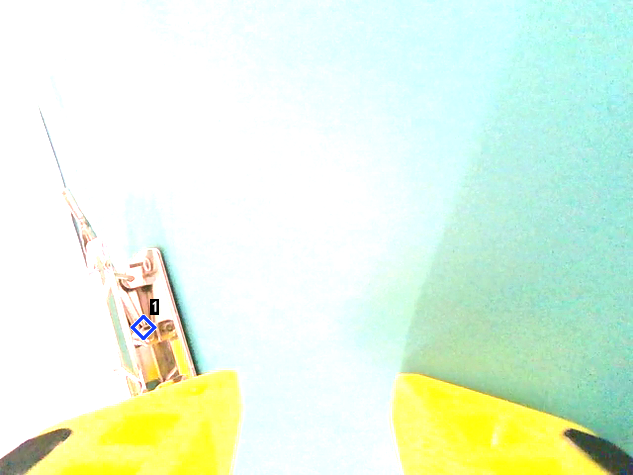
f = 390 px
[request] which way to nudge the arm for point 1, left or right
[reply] left
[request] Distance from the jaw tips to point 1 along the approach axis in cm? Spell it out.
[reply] five centimetres
